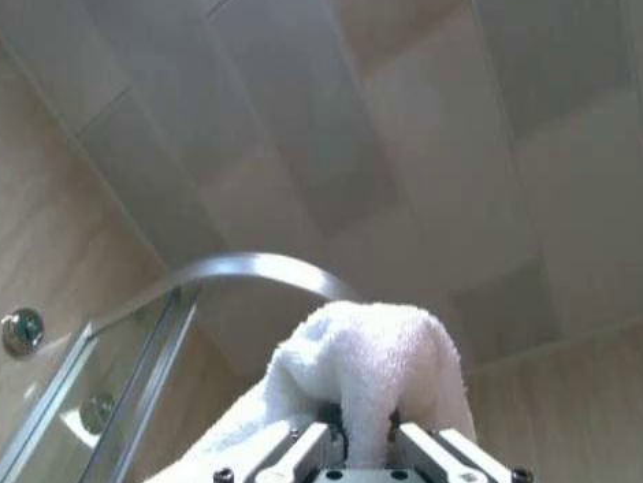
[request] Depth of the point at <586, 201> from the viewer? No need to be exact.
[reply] about 114 centimeters
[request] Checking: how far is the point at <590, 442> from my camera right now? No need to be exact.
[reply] about 113 centimeters
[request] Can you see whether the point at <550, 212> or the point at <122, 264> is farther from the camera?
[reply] the point at <122, 264>
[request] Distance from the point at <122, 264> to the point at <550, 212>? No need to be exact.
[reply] about 133 centimeters
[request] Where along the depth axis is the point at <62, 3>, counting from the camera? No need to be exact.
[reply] about 120 centimeters
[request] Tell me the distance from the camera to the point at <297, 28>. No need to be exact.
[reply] about 111 centimeters
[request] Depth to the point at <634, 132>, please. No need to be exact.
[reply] about 104 centimeters
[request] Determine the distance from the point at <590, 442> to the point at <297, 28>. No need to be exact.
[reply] about 111 centimeters
